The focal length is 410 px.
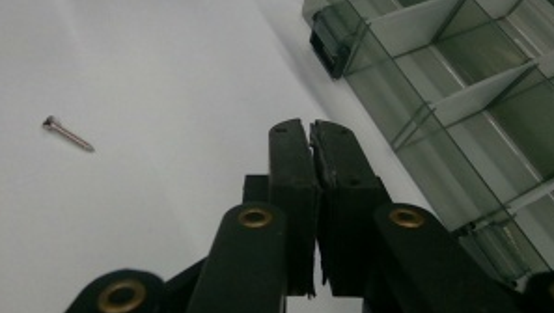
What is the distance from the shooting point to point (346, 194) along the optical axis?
0.076 meters

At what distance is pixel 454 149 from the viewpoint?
158 millimetres

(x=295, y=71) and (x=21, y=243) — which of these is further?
(x=295, y=71)

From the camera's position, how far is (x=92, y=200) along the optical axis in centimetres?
17.1

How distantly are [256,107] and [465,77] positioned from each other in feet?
0.386

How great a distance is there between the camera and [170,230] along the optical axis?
0.171 metres

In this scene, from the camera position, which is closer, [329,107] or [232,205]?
[232,205]

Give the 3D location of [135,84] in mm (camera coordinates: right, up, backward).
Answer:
(-70, 35, -197)

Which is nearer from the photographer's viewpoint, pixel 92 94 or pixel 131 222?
pixel 131 222

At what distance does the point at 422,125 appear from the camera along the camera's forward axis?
0.555 feet

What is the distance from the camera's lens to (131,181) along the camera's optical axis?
17.7cm

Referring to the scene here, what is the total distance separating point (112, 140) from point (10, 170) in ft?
0.141

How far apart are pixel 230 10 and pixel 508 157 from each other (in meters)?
0.168

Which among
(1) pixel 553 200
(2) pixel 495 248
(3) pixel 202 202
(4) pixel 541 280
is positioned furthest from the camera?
(1) pixel 553 200

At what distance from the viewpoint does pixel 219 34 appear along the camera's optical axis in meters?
0.217

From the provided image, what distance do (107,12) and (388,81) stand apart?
15.3 cm

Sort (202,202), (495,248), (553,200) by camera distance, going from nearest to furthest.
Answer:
1. (495,248)
2. (202,202)
3. (553,200)

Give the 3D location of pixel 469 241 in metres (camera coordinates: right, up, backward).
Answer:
(0.075, -0.033, -0.160)

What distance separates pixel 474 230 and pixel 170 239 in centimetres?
12.0

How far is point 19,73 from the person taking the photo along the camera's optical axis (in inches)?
7.51

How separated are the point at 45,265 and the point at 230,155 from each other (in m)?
0.086

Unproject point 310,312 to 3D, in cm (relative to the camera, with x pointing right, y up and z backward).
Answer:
(1.3, -6.2, -16.6)

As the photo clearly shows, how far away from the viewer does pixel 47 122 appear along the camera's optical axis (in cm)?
17.7
